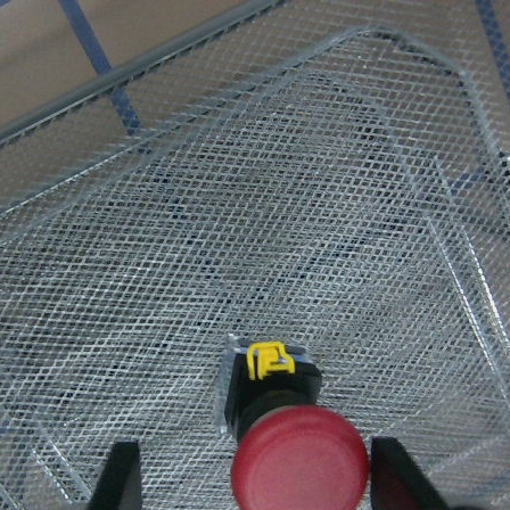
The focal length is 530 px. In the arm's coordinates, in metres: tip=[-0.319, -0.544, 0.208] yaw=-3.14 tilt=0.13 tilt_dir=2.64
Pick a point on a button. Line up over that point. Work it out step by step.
Button: pixel (297, 460)
Where the gripper would land: (254, 463)
Offset right in the picture ≈ 0.013 m
Offset up in the picture ≈ 0.001 m
Picture right, in the arm's axes = (cos(yaw), sin(yaw)) = (cos(-3.14), sin(-3.14)) = (-1.000, -0.002)
Picture up, in the arm's axes = (-sin(yaw), cos(yaw)) = (0.002, -1.000)
Move = offset right × picture right + offset up × picture up = 0.013 × (-1.000, -0.002) + 0.001 × (0.002, -1.000) = (-0.013, -0.001) m
New position = tip + move = (-0.319, -0.544) + (-0.013, -0.001) = (-0.332, -0.545) m
Length of the move = √((-0.013)² + (-0.001)²) = 0.013 m
Lined up before the move (within 0.02 m)? 0.013 < 0.02, so yes
